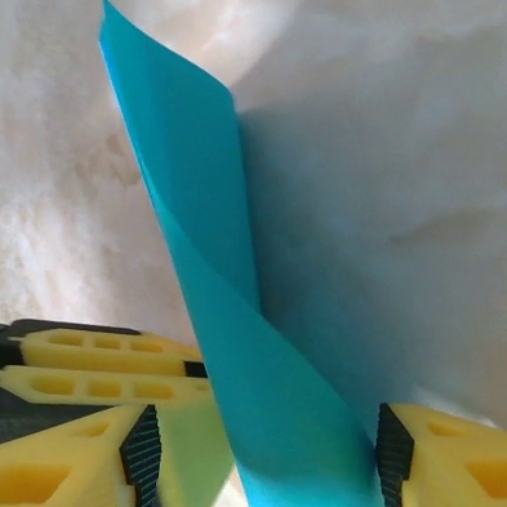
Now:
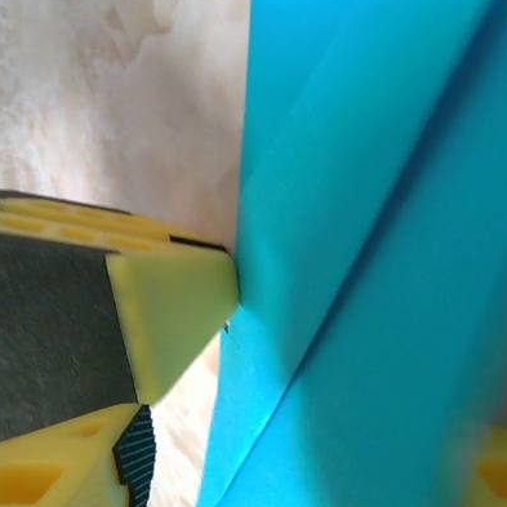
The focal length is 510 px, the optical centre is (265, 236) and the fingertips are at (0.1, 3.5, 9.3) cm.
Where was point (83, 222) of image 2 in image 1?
[104, 362]
